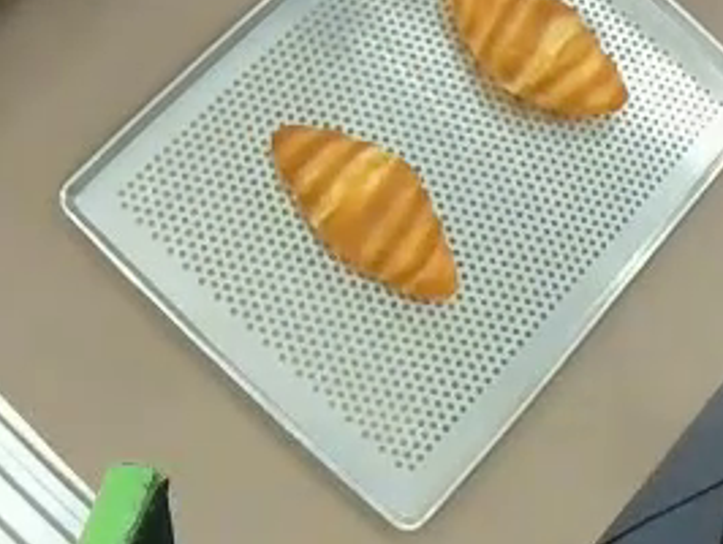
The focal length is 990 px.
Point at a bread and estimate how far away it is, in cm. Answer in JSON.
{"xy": [365, 213], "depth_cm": 58.6}
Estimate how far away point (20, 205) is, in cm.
59.5
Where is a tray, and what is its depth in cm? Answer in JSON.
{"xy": [667, 118], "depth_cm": 68.9}
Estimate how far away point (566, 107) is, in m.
0.654
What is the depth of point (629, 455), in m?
0.628
